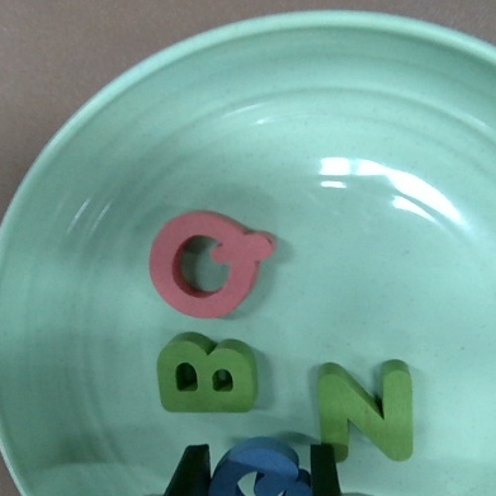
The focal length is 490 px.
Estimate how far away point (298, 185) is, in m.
0.14
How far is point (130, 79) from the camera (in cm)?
12.0
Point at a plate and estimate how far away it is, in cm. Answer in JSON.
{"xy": [469, 232], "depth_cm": 14.3}
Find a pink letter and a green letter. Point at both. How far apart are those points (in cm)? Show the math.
Pink letter: pixel (241, 246), depth: about 14.3 cm
Green letter: pixel (385, 420), depth: about 15.1 cm
Difference in the image plane: about 6.8 cm
Depth difference = 15.1 - 14.3 = 0.8 cm
Straight-line distance = sqrt(difference in the image plane^2 + depth difference^2) = sqrt(6.8^2 + 0.8^2) = 6.8 cm
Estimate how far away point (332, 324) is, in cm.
15.3
